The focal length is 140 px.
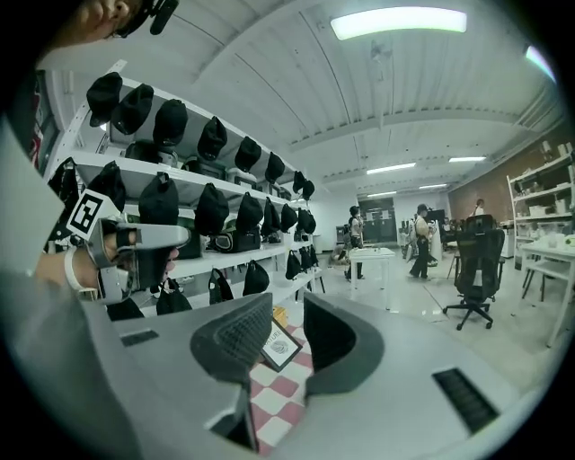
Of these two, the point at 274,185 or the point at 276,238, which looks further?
the point at 276,238

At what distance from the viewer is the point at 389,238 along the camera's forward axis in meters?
3.75

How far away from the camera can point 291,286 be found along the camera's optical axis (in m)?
1.27

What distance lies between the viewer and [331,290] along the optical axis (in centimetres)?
231.5

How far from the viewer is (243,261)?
2.452 feet

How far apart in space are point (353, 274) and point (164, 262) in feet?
6.44

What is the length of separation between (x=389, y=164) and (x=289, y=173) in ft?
11.01

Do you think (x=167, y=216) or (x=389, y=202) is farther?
(x=389, y=202)

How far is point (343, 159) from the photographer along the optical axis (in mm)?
2954

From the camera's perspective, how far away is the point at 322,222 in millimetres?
4481

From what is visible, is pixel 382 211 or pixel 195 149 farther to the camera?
pixel 382 211

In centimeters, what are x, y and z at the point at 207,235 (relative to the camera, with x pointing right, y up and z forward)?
(-38.6, -3.9, 60.8)

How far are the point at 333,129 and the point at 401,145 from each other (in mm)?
1690

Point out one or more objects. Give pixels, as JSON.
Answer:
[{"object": "cloth", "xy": [278, 394]}]

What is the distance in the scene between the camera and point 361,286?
2.29 meters

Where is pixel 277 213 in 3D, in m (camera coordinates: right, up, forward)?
(-0.070, 0.105, 0.968)

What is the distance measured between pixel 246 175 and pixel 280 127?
1.54 m

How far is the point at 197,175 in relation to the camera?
0.55 metres
